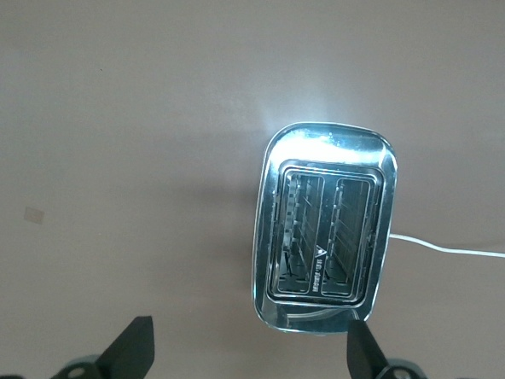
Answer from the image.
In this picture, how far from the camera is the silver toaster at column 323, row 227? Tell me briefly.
The silver toaster at column 323, row 227 is at a depth of 38.2 centimeters.
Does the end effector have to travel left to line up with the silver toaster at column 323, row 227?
no
